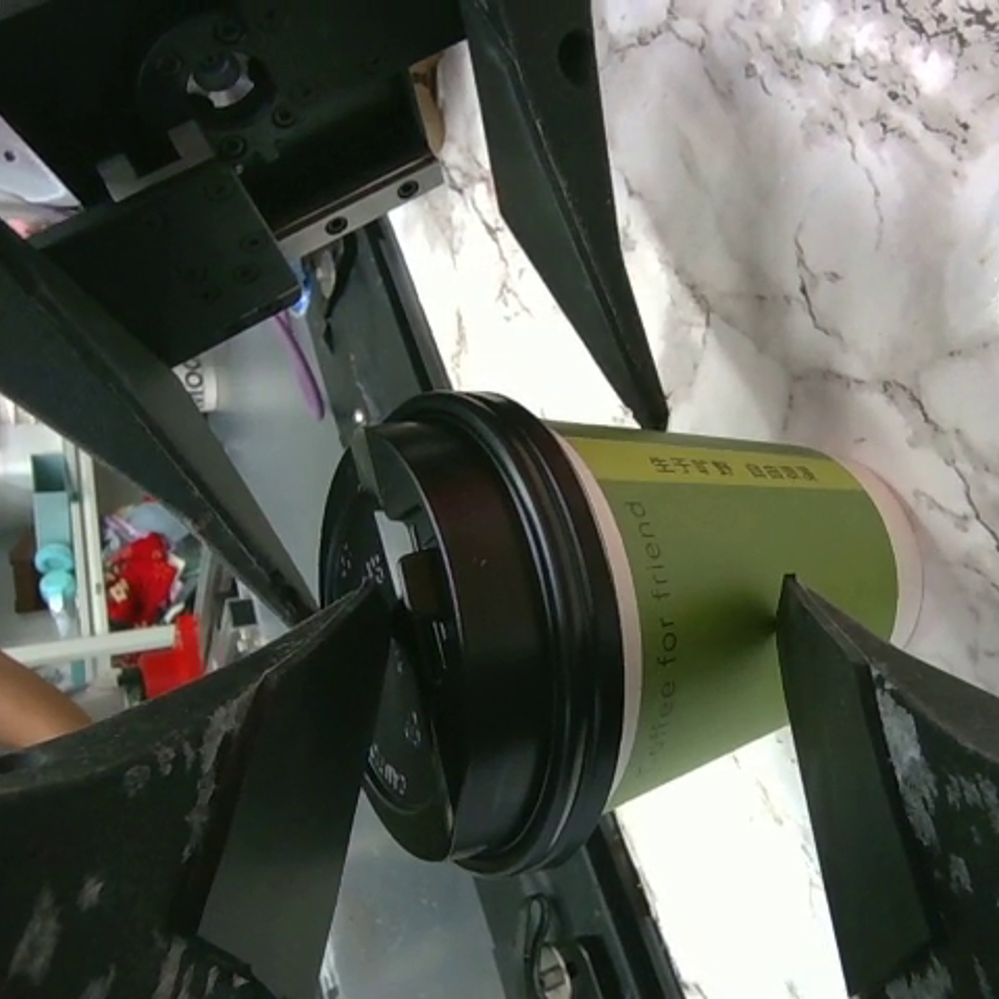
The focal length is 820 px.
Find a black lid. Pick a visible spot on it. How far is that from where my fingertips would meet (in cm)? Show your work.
Where the fingertips would meet: pixel (580, 612), depth ~ 14.9 cm
Black lid: pixel (498, 727), depth ~ 12.3 cm
Forward = object depth - fingertip depth = 12.3 - 14.9 = -2.6 cm
Right of the fingertips ~ -1.1 cm
Down from the fingertips ~ 1.4 cm
Distance = sqrt(forward**2 + right**2 + down**2) = sqrt((-2.6)**2 + (-1.1)**2 + 1.4**2) = 3.2 cm
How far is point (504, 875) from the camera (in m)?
0.14
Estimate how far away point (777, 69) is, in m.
0.22
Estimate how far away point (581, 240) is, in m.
0.17
